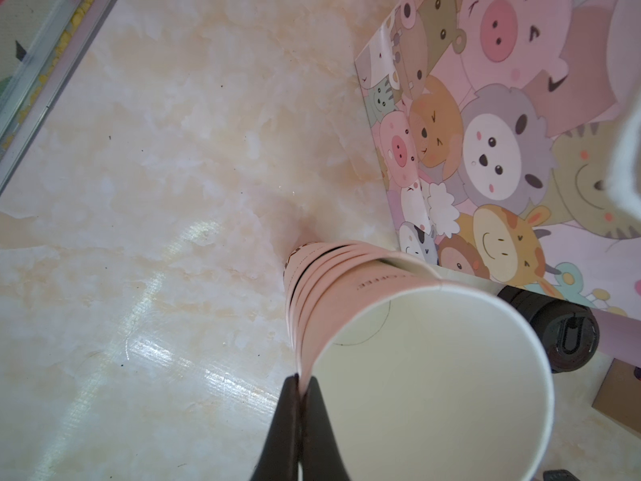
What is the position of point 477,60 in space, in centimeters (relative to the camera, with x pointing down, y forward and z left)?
(-9.8, 16.3, -9.1)

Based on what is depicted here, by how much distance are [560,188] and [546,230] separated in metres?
0.024

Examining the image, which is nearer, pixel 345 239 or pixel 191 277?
pixel 191 277

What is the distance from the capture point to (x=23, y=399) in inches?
8.67

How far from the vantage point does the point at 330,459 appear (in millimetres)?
62

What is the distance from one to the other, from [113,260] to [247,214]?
0.417 feet

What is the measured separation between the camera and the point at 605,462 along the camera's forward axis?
0.465 metres

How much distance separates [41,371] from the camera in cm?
22.3

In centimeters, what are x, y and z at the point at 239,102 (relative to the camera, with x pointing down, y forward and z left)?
(-12.5, 25.3, 7.9)

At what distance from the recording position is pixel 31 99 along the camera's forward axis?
22.0 cm

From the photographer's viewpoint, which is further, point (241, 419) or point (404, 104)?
point (241, 419)

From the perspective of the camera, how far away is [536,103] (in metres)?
0.144

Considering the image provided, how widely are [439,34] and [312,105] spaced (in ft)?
0.418

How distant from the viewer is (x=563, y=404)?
425mm

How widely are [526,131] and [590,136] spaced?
0.027m

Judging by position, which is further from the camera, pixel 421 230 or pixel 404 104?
pixel 421 230

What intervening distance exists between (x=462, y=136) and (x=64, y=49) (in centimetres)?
34.3

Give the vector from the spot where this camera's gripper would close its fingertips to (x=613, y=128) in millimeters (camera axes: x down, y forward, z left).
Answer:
(-93, 27, -130)

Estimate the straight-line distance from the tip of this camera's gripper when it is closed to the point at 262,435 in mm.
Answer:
251

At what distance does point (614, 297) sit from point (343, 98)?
249 millimetres

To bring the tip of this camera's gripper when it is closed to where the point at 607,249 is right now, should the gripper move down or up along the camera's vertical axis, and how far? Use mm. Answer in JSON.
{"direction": "up", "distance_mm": 45}

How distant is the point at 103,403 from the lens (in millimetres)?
240

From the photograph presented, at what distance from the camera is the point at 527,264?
182mm

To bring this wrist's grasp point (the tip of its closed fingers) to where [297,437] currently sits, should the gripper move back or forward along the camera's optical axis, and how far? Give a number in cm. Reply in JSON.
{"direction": "back", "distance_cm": 2.6}

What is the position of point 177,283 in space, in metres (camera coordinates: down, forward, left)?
(0.039, 0.250, 0.139)
